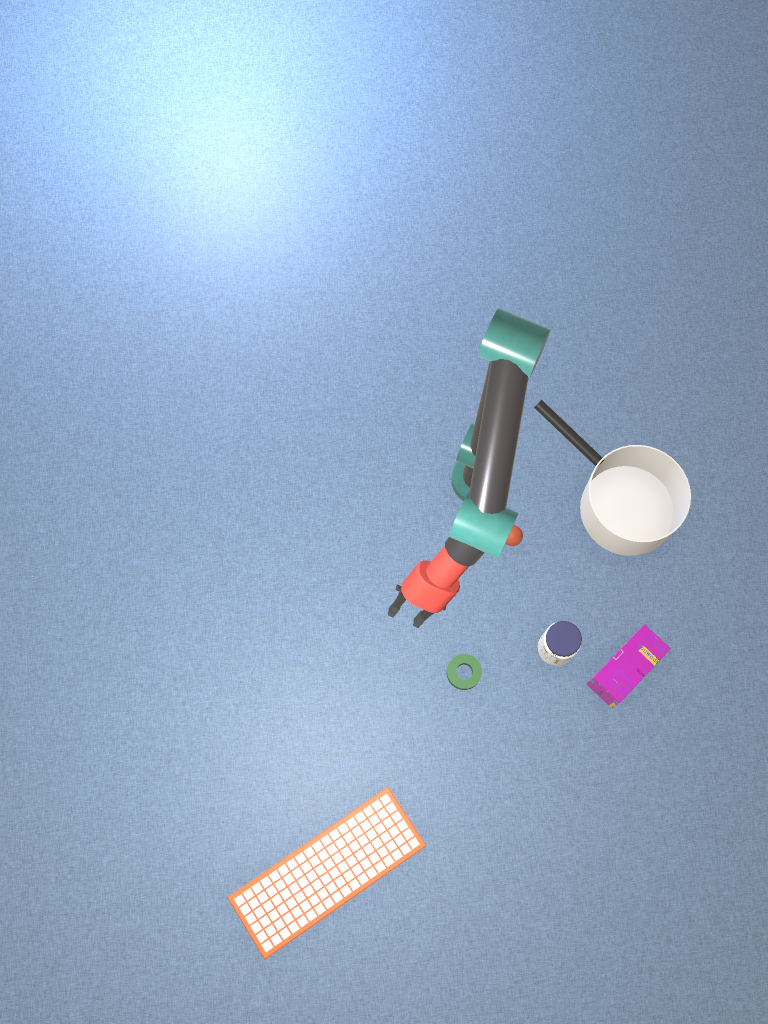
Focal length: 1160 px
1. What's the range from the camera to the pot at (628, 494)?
2.39 m
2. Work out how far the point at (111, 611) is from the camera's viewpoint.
2.31 m
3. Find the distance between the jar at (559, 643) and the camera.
2.19 m
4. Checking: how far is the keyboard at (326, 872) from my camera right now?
2.16 m
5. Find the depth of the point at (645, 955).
2.14 m
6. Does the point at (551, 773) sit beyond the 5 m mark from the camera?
No
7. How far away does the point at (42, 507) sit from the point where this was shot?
2.37 m
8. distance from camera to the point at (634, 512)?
2.38 m
